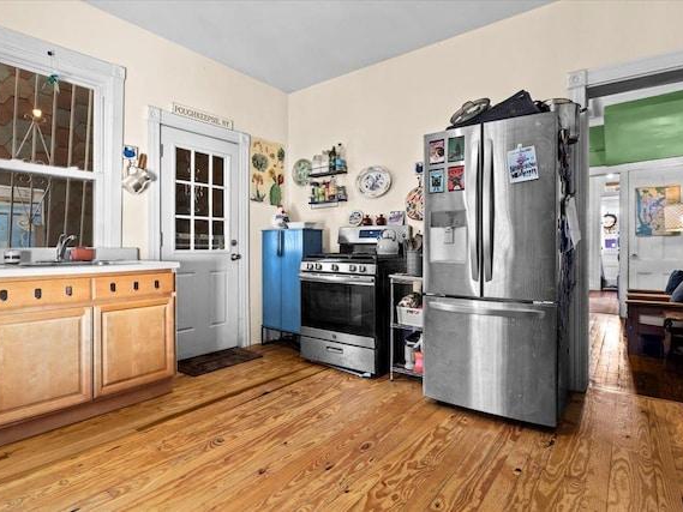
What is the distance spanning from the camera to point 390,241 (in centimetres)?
337

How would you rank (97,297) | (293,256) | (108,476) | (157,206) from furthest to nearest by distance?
(293,256) > (157,206) > (97,297) > (108,476)

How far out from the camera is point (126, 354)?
2.44m

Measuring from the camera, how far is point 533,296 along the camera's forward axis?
2244 mm

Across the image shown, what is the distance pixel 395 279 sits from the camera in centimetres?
307

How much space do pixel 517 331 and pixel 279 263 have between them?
7.88 feet

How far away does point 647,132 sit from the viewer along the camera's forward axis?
18.1ft

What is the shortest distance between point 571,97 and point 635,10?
60 centimetres

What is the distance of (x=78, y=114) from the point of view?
2.84m

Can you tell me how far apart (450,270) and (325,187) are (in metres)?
2.00

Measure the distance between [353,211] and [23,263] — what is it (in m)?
2.66

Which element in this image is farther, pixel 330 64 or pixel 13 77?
pixel 330 64

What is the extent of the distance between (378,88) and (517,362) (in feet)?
9.05

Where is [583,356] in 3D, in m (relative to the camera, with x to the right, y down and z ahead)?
(1.72, 0.72, 2.88)

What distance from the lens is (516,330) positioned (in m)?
2.28

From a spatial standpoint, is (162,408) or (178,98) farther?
(178,98)

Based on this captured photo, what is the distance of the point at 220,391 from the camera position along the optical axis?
9.13 feet

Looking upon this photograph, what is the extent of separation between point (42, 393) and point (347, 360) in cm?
200

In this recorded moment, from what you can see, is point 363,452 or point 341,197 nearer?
point 363,452

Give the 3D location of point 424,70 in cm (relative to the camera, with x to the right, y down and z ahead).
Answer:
(73, -164, 352)

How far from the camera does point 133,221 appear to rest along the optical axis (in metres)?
3.13

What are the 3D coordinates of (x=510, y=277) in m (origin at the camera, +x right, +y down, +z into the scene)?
(0.97, 0.12, 2.31)

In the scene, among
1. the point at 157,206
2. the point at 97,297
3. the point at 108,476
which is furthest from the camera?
the point at 157,206
